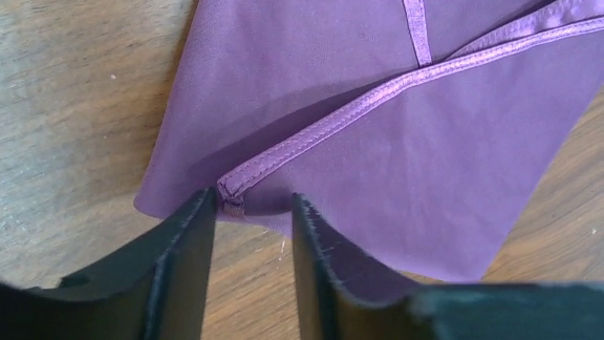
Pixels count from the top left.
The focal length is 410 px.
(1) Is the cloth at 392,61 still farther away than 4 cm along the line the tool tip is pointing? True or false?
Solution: true
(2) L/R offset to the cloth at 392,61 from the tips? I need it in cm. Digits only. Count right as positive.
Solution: 7
